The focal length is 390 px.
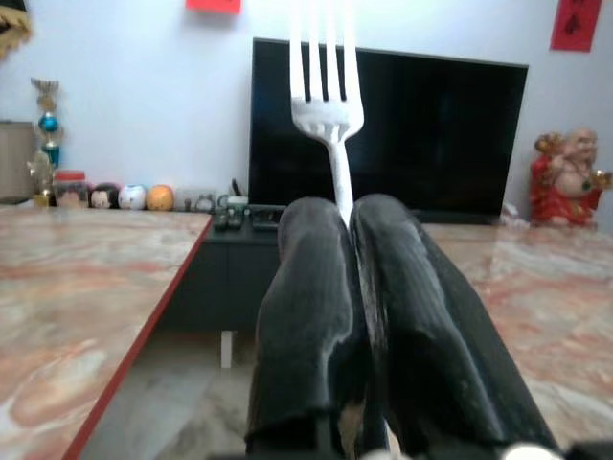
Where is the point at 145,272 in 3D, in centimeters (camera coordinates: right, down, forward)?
(-23.8, 6.6, 56.9)

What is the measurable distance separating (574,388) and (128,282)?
0.53m

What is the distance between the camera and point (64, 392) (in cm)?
31.8

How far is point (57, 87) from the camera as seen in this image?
1.46 meters

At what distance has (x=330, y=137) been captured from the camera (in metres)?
0.12

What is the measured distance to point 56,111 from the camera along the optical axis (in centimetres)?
147.8

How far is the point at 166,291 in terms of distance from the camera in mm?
518

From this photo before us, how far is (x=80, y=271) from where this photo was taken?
0.56 meters

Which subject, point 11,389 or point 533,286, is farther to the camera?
point 533,286

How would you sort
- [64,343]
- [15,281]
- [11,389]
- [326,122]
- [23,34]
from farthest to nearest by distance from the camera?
[23,34], [15,281], [64,343], [11,389], [326,122]

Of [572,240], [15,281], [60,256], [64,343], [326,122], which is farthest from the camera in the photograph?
[572,240]

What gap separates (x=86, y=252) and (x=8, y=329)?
251 mm

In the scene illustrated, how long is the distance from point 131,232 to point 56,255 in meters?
0.17

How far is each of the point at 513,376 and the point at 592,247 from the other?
3.213ft

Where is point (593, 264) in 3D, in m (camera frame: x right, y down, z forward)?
(0.545, 0.070, 0.730)

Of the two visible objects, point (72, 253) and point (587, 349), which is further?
point (72, 253)

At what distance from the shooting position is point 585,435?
30.1cm

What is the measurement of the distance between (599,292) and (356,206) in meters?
0.67

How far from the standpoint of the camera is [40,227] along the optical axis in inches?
31.00

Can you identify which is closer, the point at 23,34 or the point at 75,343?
the point at 75,343

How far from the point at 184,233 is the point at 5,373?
46.5 centimetres

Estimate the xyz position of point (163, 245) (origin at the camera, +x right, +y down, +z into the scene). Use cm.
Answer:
(-26.1, 3.3, 70.2)

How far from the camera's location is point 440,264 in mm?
71
